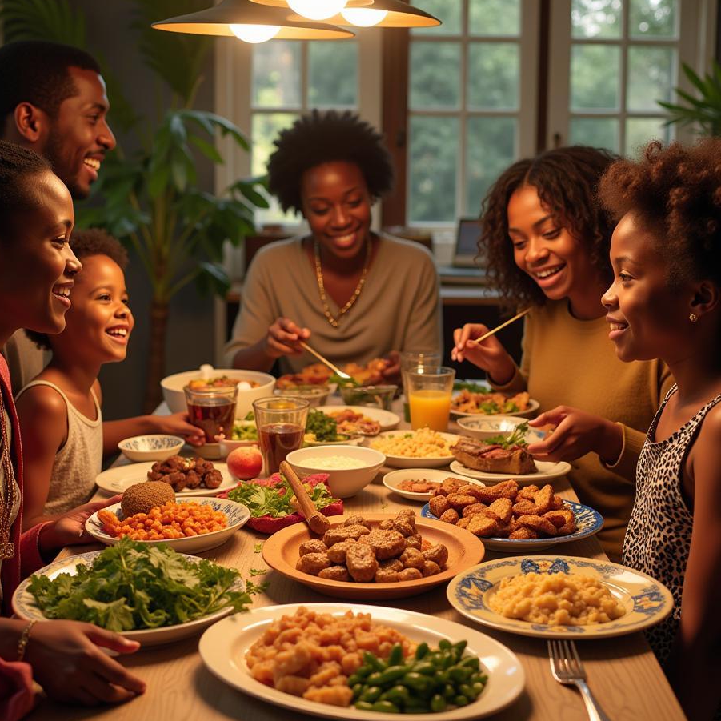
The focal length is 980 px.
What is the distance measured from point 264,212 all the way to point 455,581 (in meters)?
4.59

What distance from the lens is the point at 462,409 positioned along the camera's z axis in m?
2.64

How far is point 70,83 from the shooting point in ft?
8.54

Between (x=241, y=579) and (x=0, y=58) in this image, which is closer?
(x=241, y=579)

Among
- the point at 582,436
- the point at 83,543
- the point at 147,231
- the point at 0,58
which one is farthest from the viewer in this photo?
the point at 147,231

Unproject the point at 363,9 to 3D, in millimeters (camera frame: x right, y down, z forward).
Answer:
(7, -763, 2110)

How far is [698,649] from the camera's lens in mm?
1478

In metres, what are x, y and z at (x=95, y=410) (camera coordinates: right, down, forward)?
(-0.63, 0.12, 2.32)

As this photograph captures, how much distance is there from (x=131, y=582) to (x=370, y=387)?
1.53m

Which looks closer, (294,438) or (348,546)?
(348,546)

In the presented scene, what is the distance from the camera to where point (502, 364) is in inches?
110

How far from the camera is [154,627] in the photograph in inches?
49.7

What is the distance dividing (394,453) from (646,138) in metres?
4.14

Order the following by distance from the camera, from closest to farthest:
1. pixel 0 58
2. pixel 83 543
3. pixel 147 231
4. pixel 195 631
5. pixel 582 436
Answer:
pixel 195 631, pixel 83 543, pixel 582 436, pixel 0 58, pixel 147 231

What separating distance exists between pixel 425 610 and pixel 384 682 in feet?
0.97

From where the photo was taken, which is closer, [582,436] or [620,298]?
[620,298]

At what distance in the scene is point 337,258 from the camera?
3640mm

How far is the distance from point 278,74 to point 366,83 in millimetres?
510

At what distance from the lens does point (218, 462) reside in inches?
87.7

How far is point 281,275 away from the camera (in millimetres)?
3629

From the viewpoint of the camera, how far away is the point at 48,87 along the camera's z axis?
8.41ft

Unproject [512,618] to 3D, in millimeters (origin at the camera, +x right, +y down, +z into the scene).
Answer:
(209, 355, 1346)

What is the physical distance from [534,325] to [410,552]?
1.47 meters
